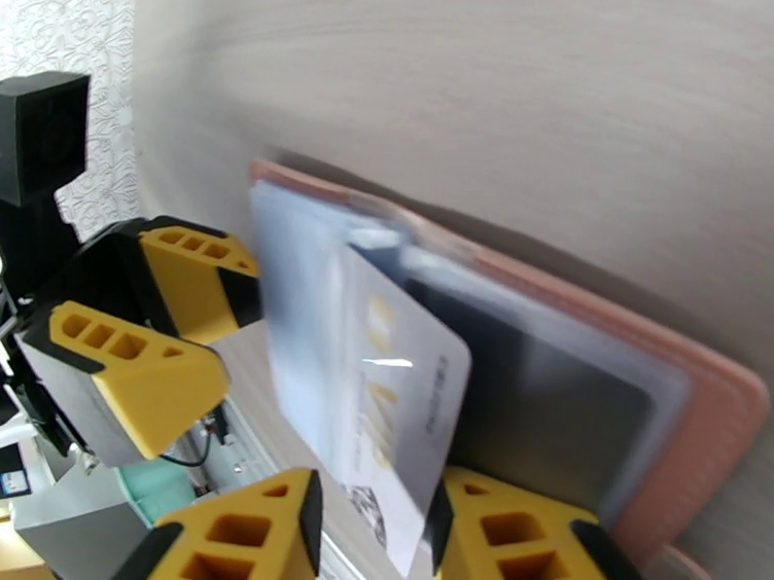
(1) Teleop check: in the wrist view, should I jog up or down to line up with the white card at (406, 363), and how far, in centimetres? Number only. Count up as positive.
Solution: +2.9
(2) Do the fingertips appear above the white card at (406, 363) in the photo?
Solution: no
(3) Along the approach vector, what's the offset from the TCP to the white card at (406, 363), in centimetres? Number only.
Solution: 1.1
